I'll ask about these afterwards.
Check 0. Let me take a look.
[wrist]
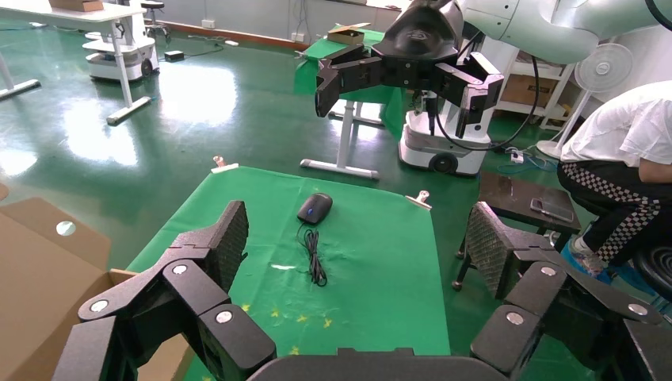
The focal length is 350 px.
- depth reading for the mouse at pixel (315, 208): 81 cm.
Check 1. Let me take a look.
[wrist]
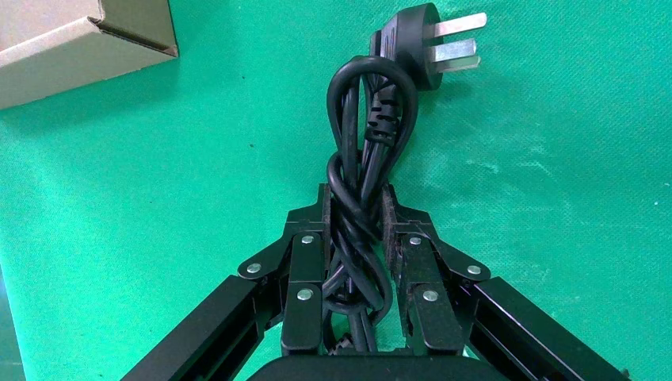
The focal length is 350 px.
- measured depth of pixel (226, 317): 9 cm.
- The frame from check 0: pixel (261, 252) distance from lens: 71 cm.
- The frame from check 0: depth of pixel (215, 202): 84 cm.
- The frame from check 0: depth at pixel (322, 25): 407 cm.
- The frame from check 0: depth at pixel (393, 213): 85 cm.
